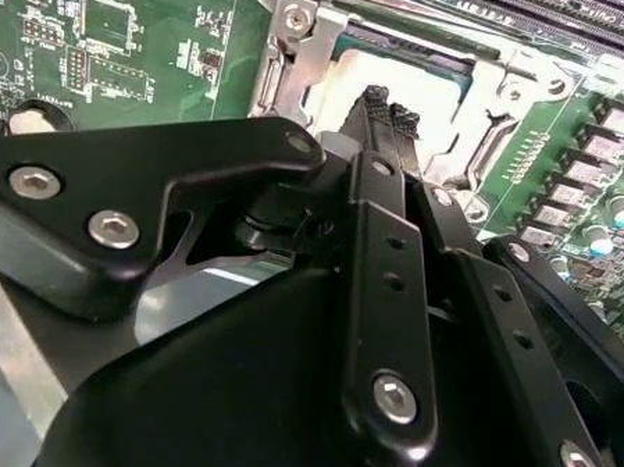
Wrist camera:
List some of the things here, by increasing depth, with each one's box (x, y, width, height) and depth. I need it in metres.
- cylindrical capacitor: [584, 225, 30, 32]; 0.195 m
- cylindrical capacitor: [549, 256, 21, 25]; 0.208 m

